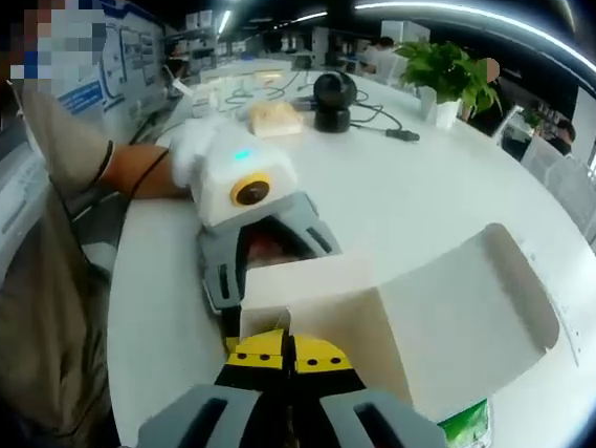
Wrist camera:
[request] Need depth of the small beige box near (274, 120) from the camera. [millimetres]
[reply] ~423 millimetres
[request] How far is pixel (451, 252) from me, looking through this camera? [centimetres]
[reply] ~11 centimetres
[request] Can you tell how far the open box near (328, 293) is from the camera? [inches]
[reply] ~4 inches
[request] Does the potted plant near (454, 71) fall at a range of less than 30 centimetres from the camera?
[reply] no
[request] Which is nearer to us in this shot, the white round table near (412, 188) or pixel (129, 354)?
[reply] pixel (129, 354)
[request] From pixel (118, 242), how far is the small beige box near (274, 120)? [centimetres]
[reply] ~37 centimetres
